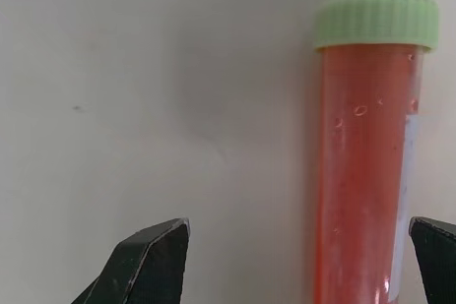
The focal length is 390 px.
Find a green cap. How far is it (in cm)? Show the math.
Location: (366, 19)
Edges: (317, 20), (437, 21)
Size in pixels = sqrt((437 - 317)**2 + (21 - 20)**2) = 120 px
Actual size ~ 3.3 cm
Depth = focal length * actual size / size in pixels = 390 * 3.3 / 120 = 10.7 cm
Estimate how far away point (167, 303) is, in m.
0.083
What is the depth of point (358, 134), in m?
0.108
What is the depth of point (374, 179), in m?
0.110
